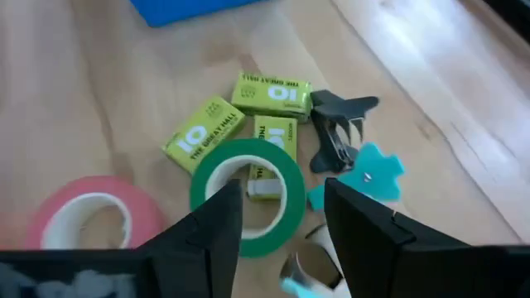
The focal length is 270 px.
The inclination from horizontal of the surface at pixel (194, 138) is 2°.
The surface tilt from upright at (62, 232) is 2°.
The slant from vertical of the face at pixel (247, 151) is 76°.
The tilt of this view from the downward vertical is 23°.
